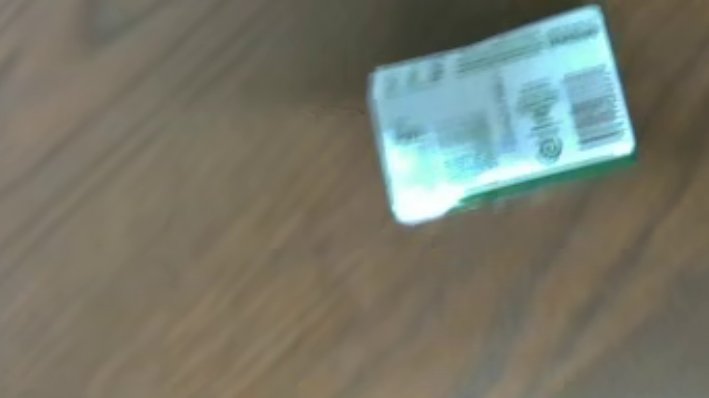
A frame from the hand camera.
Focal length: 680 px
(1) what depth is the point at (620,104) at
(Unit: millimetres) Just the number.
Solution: 214
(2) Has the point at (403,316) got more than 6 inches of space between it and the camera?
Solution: yep
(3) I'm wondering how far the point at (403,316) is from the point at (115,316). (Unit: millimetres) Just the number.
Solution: 135
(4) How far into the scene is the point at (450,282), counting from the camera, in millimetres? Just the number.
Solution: 256
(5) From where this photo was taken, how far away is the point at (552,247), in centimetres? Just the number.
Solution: 24.3
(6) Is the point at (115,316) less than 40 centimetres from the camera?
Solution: yep
